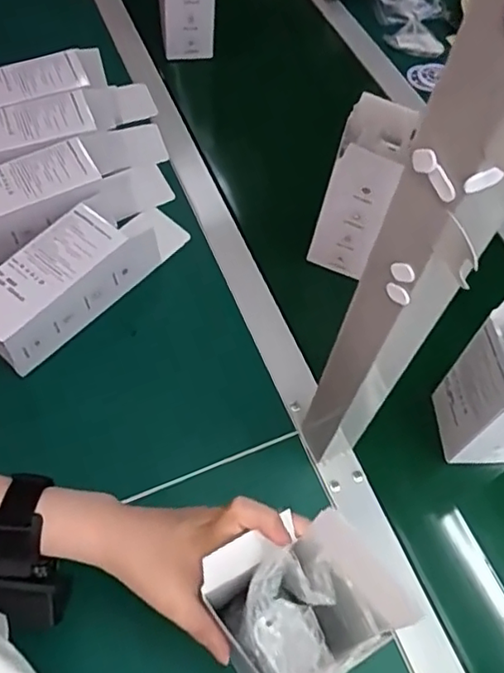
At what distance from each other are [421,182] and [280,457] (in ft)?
1.25

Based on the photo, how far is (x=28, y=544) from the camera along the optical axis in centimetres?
38.8

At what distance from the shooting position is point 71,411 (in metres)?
0.65

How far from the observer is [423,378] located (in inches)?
24.10

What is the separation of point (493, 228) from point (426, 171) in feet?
0.15

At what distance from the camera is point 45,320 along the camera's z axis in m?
0.57

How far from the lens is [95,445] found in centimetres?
66.3

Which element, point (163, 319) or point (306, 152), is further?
point (306, 152)

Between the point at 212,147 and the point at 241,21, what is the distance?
1.184ft

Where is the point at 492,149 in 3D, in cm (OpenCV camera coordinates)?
(9.1, -7.1, 21.7)

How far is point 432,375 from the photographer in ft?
2.00

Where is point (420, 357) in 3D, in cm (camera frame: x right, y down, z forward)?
(17.3, 2.1, 60.6)

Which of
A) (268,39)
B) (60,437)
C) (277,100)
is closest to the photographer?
(60,437)

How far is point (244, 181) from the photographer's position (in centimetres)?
165.5

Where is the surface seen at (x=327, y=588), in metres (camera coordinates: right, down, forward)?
(0.043, 0.144, 0.353)

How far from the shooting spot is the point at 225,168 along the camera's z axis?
158.3 centimetres

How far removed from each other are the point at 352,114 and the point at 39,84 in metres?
0.41

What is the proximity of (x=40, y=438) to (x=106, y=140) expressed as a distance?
352mm

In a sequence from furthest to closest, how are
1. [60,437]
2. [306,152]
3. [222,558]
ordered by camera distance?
[306,152] > [60,437] > [222,558]

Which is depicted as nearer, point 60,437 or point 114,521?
point 114,521

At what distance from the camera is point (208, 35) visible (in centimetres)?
81.3

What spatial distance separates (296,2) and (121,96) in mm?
711

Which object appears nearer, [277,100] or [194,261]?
[194,261]
